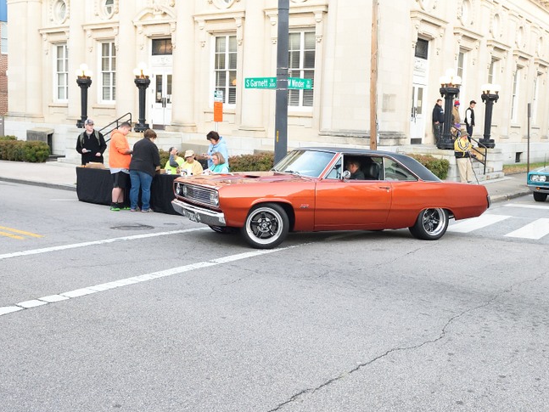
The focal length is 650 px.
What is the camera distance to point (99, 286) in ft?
23.1

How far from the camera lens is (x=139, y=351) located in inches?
200

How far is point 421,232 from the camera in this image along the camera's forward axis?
10456 mm

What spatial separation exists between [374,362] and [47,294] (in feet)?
11.7

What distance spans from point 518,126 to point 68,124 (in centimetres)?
2328

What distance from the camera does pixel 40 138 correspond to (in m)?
32.5

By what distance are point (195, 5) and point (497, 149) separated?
13701 millimetres

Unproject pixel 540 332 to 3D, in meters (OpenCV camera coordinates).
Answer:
(2.38, 1.13, 5.62)

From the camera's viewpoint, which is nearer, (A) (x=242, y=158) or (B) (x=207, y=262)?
(B) (x=207, y=262)

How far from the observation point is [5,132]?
118 ft

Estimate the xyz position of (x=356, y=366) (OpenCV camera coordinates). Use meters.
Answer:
(0.61, 1.19, 4.79)

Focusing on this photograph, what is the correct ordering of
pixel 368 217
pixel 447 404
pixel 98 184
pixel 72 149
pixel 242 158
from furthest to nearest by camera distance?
pixel 72 149 > pixel 242 158 > pixel 98 184 > pixel 368 217 > pixel 447 404

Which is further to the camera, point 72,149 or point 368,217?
point 72,149

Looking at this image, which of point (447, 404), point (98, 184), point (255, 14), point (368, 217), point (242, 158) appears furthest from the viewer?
point (255, 14)

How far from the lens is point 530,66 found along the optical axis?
34561mm

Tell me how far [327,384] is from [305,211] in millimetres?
5265

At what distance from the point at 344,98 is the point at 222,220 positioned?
44.7 feet

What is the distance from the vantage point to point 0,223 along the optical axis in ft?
37.2

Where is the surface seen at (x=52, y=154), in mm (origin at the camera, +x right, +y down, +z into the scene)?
(-10484, -2468, 31625)

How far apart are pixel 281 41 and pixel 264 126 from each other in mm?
10298

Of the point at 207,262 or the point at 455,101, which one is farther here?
the point at 455,101

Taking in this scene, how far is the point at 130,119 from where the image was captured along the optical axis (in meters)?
29.1

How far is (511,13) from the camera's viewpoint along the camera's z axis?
3107 cm
